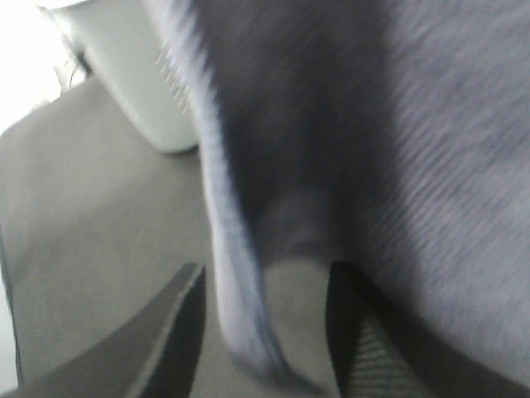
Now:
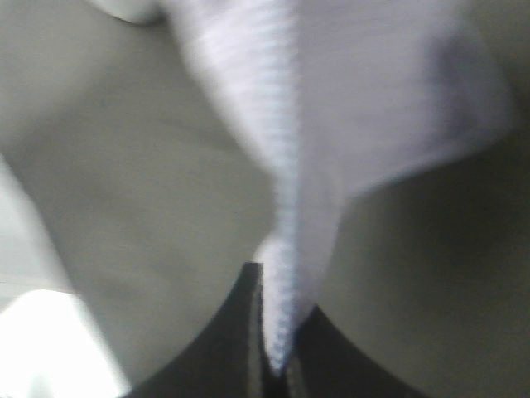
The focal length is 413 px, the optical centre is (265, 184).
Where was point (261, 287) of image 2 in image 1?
on the gripper
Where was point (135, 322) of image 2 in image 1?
out of view
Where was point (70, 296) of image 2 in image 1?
out of view
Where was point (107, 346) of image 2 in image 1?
out of view
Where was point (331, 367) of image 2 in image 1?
on the gripper
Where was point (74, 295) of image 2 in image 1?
out of view
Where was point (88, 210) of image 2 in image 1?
[82, 350]
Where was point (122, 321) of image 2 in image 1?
out of view
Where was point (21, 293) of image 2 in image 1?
out of view
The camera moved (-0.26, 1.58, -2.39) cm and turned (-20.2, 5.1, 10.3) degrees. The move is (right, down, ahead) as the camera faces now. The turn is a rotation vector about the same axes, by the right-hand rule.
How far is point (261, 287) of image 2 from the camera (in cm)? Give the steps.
In image 1: it moves with the camera, so can't triangulate
Depth ~ 9.9 cm
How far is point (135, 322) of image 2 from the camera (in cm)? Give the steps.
In image 1: out of view, so can't triangulate
Depth ~ 33.9 cm
